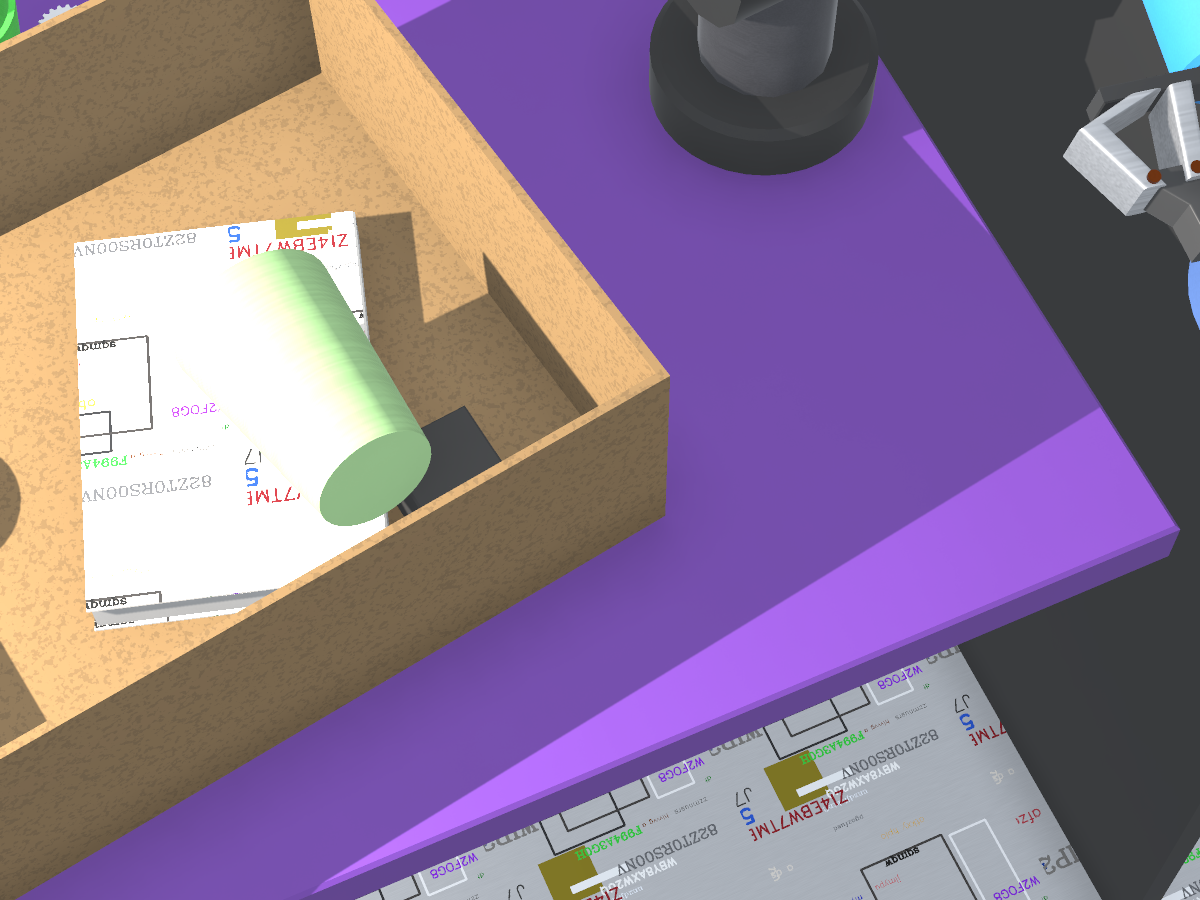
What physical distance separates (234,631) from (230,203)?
301 mm

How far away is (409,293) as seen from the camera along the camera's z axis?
1101 mm

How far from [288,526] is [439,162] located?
17.9 cm

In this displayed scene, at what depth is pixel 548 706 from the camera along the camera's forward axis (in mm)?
1003

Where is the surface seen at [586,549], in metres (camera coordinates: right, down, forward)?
(-0.006, 0.043, 1.025)

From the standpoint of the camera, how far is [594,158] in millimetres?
1142

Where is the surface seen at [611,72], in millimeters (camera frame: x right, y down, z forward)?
(6, -186, 1168)

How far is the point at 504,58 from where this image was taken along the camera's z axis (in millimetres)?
1172

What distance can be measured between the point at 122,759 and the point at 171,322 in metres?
0.233

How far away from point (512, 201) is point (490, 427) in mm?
119

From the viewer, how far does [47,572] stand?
3.386ft

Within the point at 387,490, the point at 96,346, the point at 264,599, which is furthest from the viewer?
the point at 96,346

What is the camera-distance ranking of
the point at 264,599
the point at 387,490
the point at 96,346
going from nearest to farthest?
the point at 264,599 < the point at 387,490 < the point at 96,346

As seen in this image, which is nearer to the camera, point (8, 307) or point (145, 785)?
point (145, 785)

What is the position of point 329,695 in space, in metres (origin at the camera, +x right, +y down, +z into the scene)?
(-0.113, 0.102, 0.987)

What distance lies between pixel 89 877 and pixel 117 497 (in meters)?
0.165

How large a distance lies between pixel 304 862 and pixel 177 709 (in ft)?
0.317

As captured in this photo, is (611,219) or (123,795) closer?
(123,795)

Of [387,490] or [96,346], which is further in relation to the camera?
[96,346]

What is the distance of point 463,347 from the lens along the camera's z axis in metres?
1.087

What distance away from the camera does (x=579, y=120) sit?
1.153m

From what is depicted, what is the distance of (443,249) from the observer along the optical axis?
3.653 feet

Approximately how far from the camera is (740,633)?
1.019 metres
